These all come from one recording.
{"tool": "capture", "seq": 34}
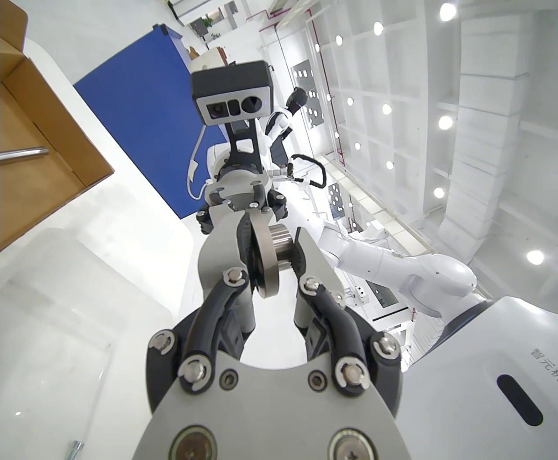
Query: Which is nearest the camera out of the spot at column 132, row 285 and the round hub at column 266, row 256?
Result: the round hub at column 266, row 256
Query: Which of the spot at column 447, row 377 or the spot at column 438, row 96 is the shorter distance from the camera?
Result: the spot at column 447, row 377
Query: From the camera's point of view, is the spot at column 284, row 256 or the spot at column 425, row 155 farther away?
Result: the spot at column 425, row 155
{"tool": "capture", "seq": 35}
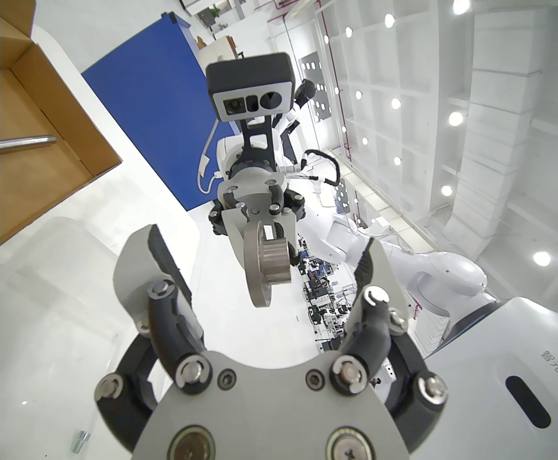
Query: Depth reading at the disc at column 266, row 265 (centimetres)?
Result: 13.6 cm
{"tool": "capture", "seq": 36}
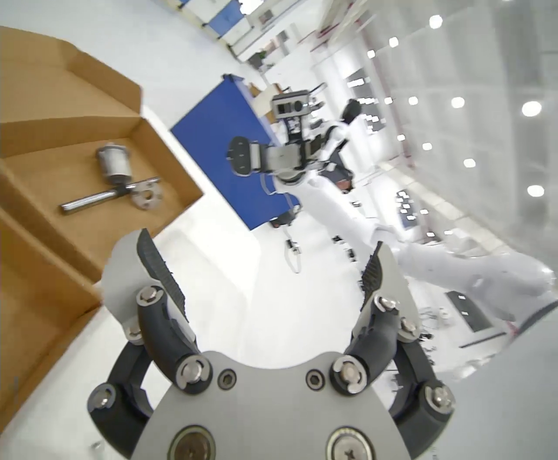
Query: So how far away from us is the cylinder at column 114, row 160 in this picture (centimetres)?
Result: 35.6 cm
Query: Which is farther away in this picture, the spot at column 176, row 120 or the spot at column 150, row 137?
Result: the spot at column 176, row 120
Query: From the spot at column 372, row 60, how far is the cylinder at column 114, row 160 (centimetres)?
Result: 789.9 cm
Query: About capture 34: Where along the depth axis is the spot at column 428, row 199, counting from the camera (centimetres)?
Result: 509.5 cm
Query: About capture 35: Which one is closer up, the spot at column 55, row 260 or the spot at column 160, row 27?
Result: the spot at column 55, row 260
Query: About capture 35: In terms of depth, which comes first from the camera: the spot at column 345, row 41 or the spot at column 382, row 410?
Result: the spot at column 382, row 410
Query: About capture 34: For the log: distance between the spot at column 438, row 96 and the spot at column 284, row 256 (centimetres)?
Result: 576.2 cm
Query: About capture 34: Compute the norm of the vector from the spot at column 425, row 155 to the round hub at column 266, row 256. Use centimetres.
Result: 585.5 cm
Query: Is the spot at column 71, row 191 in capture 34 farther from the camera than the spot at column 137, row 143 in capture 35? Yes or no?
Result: no
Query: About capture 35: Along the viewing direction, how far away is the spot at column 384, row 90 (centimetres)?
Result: 490.1 cm
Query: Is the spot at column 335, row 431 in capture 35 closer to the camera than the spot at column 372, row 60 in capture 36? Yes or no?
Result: yes
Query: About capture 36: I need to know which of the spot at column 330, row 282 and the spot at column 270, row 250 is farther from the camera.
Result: the spot at column 330, row 282
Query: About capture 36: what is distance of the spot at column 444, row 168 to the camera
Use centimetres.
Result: 557.6 cm
